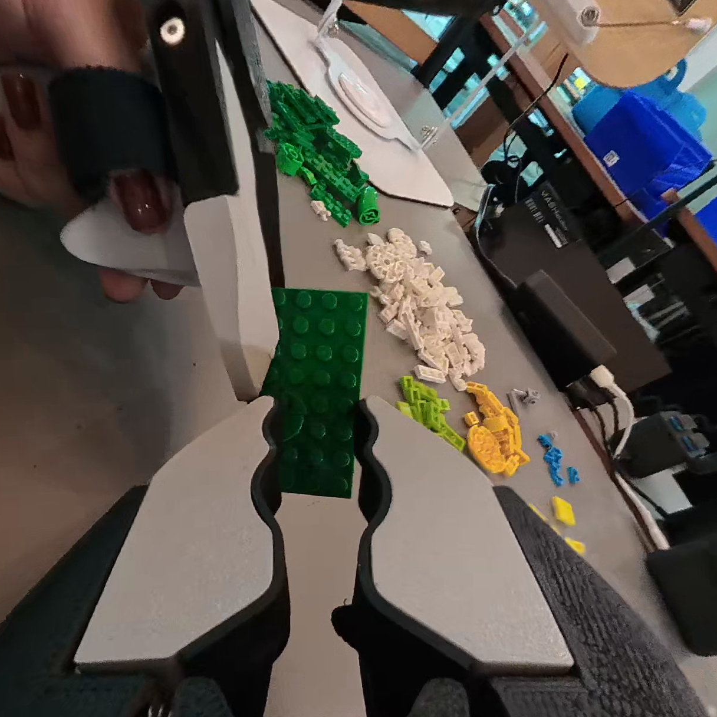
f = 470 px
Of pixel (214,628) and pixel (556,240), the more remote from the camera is pixel (556,240).
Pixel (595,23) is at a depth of 0.406 m.
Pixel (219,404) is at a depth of 0.185 m.
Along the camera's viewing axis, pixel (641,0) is 0.418 m out.
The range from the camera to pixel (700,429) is 1.420 m.
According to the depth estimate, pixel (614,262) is 1.567 m from the camera.
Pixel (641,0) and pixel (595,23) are 0.043 m apart.
